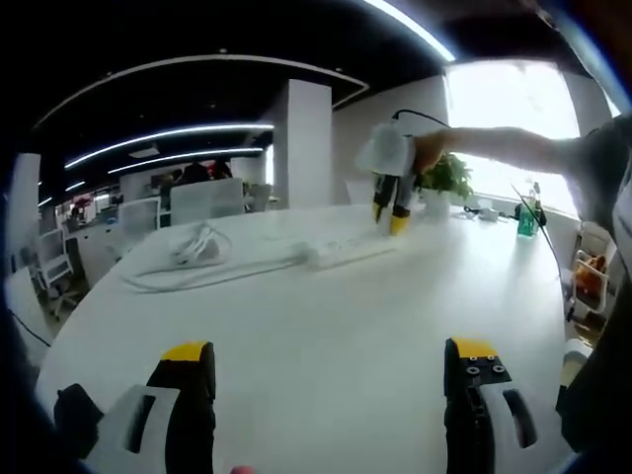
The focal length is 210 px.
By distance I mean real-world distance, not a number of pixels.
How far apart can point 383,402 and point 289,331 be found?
10.4 cm

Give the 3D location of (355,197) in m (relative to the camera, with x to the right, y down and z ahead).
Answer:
(0.243, -0.352, 1.544)

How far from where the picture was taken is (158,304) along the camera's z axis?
0.629 ft

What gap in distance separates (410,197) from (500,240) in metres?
0.391

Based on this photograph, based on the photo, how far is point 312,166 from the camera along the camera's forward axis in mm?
2791

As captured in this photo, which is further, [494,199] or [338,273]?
[494,199]

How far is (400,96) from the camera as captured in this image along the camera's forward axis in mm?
2154

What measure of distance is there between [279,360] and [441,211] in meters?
0.985

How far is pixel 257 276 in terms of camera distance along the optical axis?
28.0 cm

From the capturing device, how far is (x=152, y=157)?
3.289 m

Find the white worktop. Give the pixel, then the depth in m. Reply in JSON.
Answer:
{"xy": [326, 336], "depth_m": 0.169}

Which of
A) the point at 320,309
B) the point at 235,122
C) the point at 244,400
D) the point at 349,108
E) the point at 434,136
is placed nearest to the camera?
the point at 244,400

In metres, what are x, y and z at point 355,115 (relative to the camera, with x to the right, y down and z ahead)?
(0.511, -2.044, 2.850)

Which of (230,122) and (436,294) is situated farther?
(230,122)

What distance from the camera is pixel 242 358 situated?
0.451 feet

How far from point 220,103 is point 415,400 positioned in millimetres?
3990

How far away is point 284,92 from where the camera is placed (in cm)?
241.2

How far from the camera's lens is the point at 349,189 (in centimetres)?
155.6
